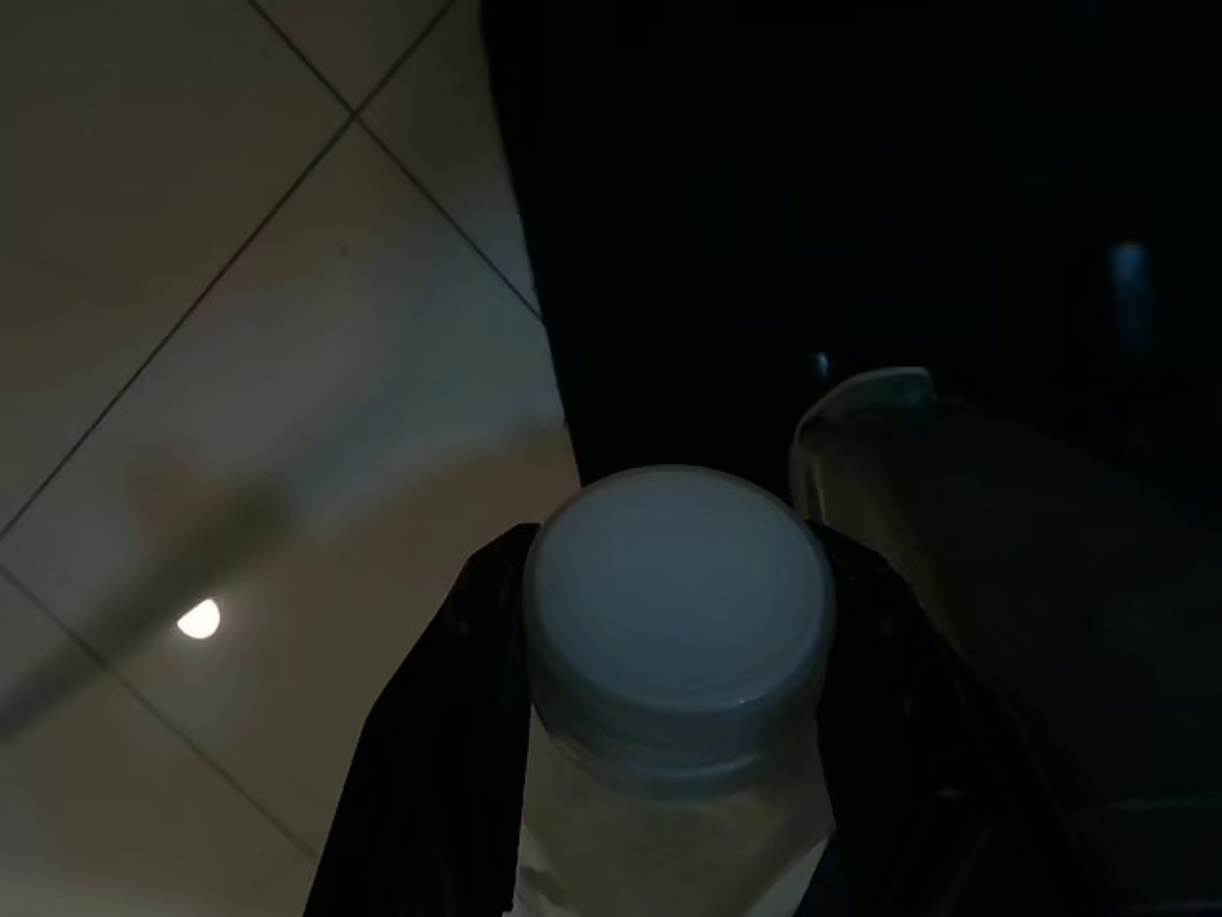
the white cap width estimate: 3.5 centimeters
